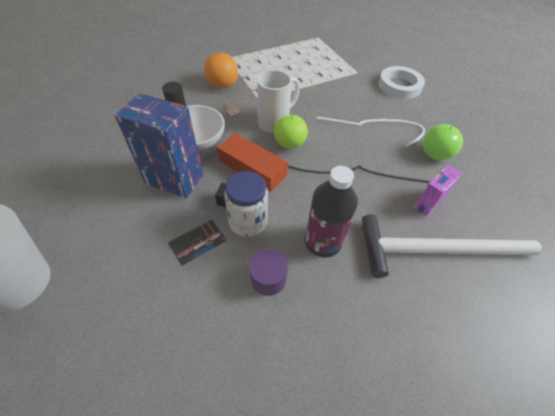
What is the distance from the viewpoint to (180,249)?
55.3 centimetres

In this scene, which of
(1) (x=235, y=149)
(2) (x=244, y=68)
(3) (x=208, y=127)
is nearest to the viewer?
(1) (x=235, y=149)

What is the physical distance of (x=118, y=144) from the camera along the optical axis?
27.52 inches

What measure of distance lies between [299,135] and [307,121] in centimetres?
11.6

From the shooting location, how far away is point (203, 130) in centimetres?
72.7

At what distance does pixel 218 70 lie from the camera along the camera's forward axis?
0.771 metres

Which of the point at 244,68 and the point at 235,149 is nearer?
the point at 235,149

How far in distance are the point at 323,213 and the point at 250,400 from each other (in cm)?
26.5

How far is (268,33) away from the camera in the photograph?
3.313ft

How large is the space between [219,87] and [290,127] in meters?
0.262

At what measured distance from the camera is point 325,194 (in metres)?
0.454

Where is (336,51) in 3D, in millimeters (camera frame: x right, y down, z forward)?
(171, -458, 958)

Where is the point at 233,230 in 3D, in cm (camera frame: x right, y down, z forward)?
(-7.6, 3.8, 56.6)

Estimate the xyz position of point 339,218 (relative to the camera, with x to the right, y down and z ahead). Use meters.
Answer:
(0.087, 0.015, 0.460)

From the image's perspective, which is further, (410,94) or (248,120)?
(410,94)

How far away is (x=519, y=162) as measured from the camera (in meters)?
0.706

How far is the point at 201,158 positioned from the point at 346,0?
2.960 ft

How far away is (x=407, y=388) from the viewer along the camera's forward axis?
440mm

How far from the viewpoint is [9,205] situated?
0.595 m

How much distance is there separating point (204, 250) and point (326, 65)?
64.6 centimetres

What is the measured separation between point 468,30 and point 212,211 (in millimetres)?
1050

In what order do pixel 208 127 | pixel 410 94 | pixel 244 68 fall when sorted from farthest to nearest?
pixel 244 68 → pixel 410 94 → pixel 208 127

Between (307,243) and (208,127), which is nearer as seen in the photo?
(307,243)
